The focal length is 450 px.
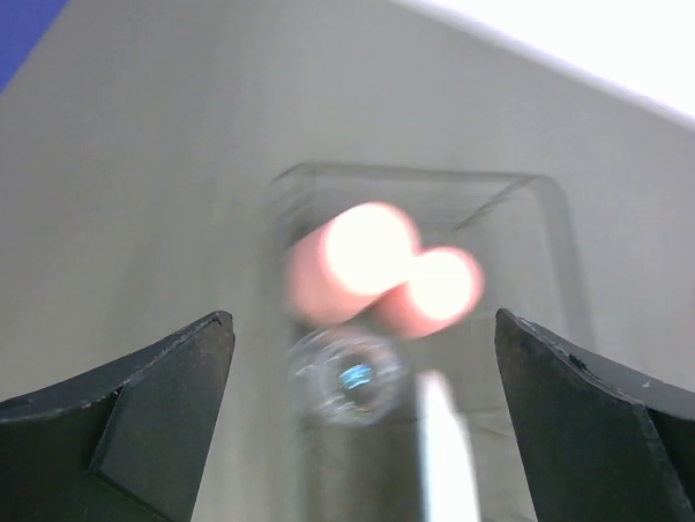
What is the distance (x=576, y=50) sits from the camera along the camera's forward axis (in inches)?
24.84

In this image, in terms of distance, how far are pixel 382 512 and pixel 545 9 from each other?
0.63 m

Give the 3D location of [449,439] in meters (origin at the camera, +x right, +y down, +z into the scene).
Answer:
(0.064, 0.111, 0.278)

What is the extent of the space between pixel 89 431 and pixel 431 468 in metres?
0.23

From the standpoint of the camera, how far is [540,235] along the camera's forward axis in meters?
0.56

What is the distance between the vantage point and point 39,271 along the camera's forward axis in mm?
370

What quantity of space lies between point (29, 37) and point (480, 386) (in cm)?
54.3

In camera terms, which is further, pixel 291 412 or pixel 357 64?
pixel 357 64

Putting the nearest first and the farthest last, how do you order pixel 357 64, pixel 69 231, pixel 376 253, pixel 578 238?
pixel 376 253
pixel 69 231
pixel 357 64
pixel 578 238

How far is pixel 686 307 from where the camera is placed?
609mm

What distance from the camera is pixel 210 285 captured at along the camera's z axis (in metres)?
0.41

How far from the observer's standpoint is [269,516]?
0.38 metres

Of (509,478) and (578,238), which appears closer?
(509,478)

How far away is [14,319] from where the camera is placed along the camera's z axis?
14.02 inches

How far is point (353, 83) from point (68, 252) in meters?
0.34

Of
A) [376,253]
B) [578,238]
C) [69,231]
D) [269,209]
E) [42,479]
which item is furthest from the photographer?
[578,238]

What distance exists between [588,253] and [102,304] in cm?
55.5

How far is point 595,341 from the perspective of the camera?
0.54 m

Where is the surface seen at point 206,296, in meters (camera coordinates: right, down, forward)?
(-0.126, 0.032, 0.406)

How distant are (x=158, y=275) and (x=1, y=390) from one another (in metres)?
0.14

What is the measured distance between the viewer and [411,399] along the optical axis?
1.458ft

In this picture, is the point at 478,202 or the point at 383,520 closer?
the point at 383,520

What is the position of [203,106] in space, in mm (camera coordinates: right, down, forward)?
(-143, -154, 453)
